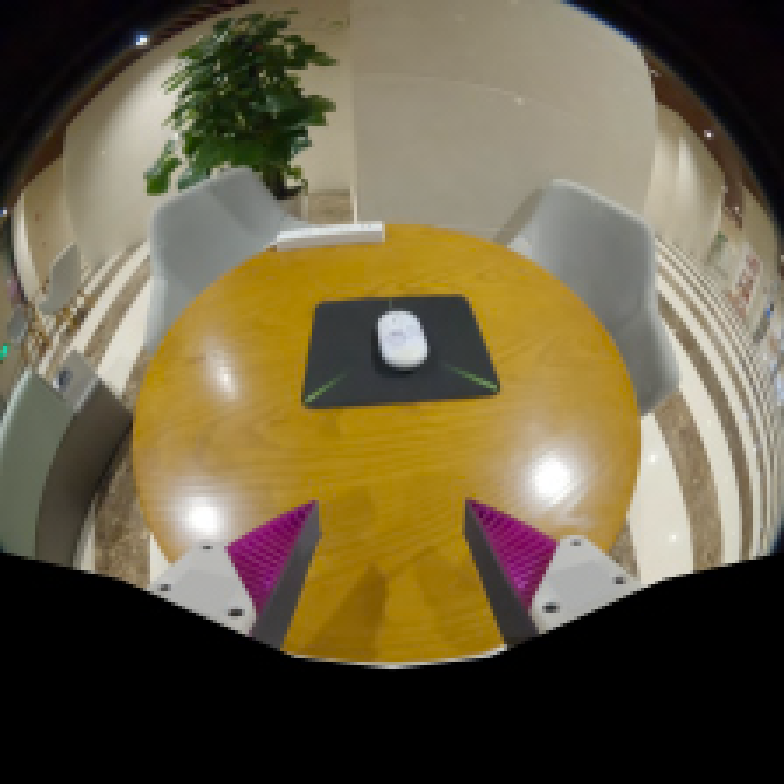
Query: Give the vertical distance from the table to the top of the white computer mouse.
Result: It reaches 27 mm.
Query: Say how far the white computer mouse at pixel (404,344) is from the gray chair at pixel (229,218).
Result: It comes to 1044 mm.
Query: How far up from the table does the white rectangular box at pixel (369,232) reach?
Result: It stands 31 mm high.
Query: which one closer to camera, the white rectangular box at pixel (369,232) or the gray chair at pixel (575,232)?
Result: The white rectangular box is closest.
